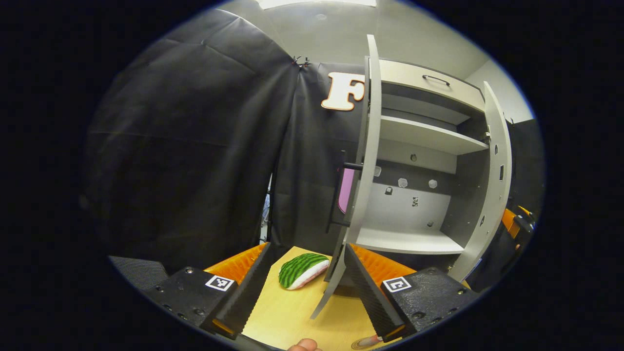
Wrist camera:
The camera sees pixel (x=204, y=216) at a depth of 16.1 inches.
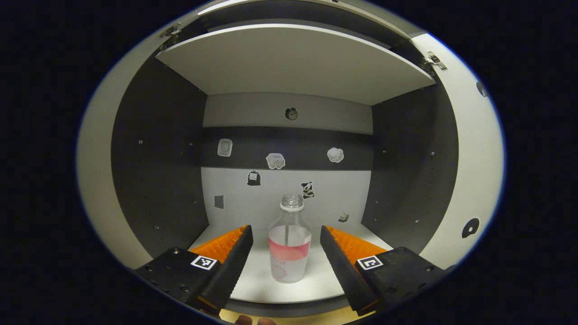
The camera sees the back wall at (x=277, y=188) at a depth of 14.5 inches.
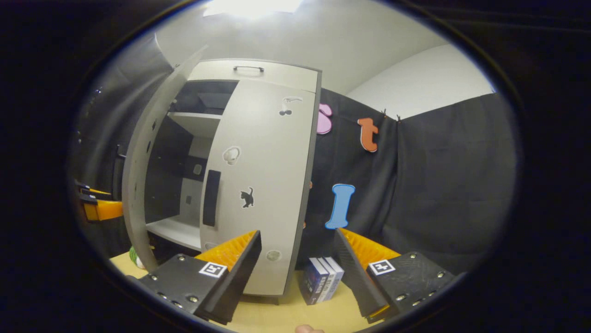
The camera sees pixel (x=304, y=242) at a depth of 32.5 inches.
